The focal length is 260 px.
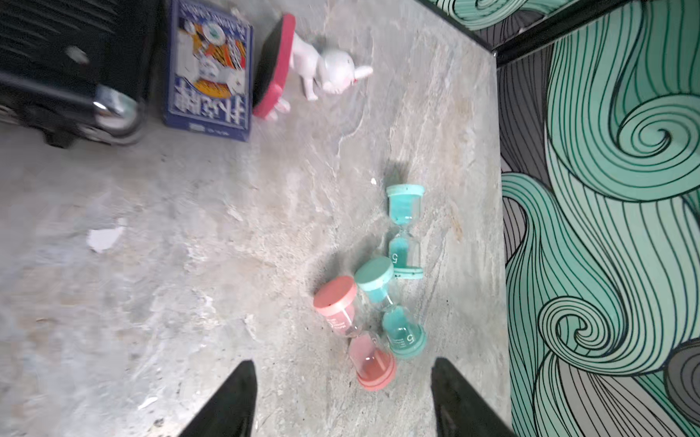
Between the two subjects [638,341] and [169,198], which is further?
[638,341]

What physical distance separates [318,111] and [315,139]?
30mm

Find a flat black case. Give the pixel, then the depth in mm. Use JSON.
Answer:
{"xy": [54, 52], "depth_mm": 122}

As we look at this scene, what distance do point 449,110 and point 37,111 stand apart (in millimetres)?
436

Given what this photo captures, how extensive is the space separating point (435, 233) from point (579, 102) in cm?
35.1

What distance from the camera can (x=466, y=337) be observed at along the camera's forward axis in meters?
0.413

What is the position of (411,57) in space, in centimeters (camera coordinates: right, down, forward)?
(8.4, -20.9, 36.7)

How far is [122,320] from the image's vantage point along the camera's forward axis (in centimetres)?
18.0

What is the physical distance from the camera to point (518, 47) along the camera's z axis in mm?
517

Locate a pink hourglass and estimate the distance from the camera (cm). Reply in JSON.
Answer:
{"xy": [355, 332], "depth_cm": 26.5}

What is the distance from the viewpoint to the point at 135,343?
0.602 ft

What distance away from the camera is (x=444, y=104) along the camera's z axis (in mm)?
406

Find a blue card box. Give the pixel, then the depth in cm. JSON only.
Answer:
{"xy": [208, 64], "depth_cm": 20.0}

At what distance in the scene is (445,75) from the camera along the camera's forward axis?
411 mm

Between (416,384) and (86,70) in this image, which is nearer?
(86,70)

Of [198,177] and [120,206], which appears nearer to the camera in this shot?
[120,206]

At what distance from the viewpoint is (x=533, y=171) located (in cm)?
51.5

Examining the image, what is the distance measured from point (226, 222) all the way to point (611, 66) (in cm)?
60.6

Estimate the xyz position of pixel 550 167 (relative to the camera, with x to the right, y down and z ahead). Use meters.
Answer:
(0.369, -0.088, 0.493)

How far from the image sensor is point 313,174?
0.272 m
